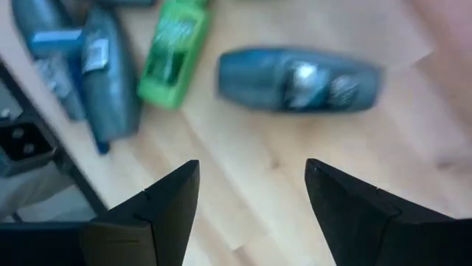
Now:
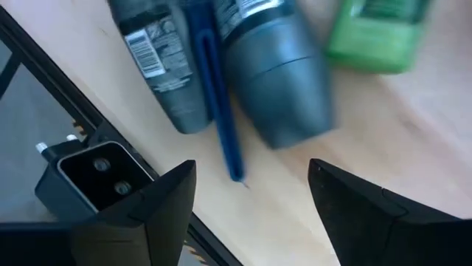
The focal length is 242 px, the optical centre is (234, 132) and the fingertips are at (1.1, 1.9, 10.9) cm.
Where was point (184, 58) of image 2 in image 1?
[67, 80]
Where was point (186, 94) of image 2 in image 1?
[70, 101]
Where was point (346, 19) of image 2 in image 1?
[142, 77]
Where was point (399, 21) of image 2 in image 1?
[162, 82]
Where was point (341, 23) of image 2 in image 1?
[141, 79]
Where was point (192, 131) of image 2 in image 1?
[77, 122]
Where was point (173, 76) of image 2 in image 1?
[63, 89]
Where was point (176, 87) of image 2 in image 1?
[66, 96]
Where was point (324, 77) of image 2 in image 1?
[133, 106]
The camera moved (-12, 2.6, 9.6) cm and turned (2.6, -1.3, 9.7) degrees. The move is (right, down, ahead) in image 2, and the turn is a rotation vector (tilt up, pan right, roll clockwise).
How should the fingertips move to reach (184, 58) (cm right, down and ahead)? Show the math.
Match in image 1: (67, 80)
Lens distortion: small
Corrected for the turn = (67, 80) rotated by (-2.6, 1.3, -9.7) degrees = (71, 120)
Shift in x = 71 - 184 = -113 px
Pixels from centre = 71 - 234 = -163 px
Depth = (focal length * move right - pixels from centre * move ahead) / shift = (242 * (-12) - (-163) * 9.6) / (-113) = (-2904 - (-1564.8)) / (-113) = -1339.2 / (-113) = 11.9 cm
Right of the camera = (x - centre x) * depth / focal length = (184 - 234) * 11.9 / 242 = -2.5 cm
Down from the camera = (y - centre y) * depth / focal length = (58 - 132) * 11.9 / 242 = -3.6 cm
From the fingertips = (right, down, depth) - fingertips = (-2.5, -3.6, 11.9) - (1.1, 1.9, 10.9) = (-3.6, -5.5, 1.0) cm
Would closing now pinch that exact spot? no
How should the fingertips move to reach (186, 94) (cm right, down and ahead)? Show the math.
Match in image 1: (70, 101)
Lens distortion: small
Corrected for the turn = (70, 101) rotated by (-2.6, 1.3, -9.7) degrees = (76, 140)
Shift in x = 76 - 186 = -110 px
Pixels from centre = 76 - 234 = -158 px
Depth = (focal length * move right - pixels from centre * move ahead) / shift = (242 * (-12) - (-158) * 9.6) / (-110) = (-2904 - (-1516.8)) / (-110) = -1387.2 / (-110) = 12.6 cm
Right of the camera = (x - centre x) * depth / focal length = (186 - 234) * 12.6 / 242 = -2.5 cm
Down from the camera = (y - centre y) * depth / focal length = (94 - 132) * 12.6 / 242 = -2.0 cm
From the fingertips = (right, down, depth) - fingertips = (-2.5, -2.0, 12.6) - (1.1, 1.9, 10.9) = (-3.6, -3.9, 1.7) cm
Would closing now pinch that exact spot? no
